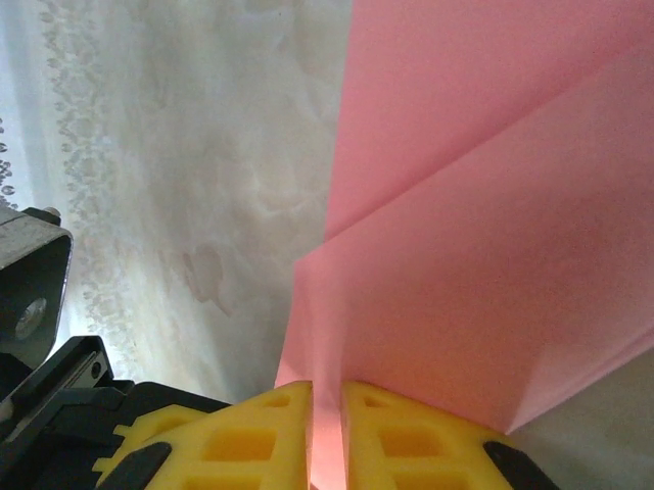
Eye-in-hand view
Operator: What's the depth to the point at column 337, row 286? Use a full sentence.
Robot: The range from the camera to the point at column 337, row 286 is 0.098 m.
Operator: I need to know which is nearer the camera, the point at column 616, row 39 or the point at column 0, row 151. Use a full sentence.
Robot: When the point at column 616, row 39 and the point at column 0, row 151 are compared by distance to the camera, the closer is the point at column 616, row 39.
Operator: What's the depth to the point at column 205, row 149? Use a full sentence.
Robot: The distance from the camera to the point at column 205, row 149 is 0.149 m.
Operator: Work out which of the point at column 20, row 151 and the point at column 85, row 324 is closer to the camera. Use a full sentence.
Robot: Of the point at column 20, row 151 and the point at column 85, row 324, the one in front from the camera's view is the point at column 85, row 324.
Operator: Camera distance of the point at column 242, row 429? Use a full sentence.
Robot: The point at column 242, row 429 sits 0.070 m from the camera.
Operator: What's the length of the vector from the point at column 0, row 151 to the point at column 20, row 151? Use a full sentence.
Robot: The estimated distance from the point at column 20, row 151 to the point at column 0, row 151 is 0.023 m.
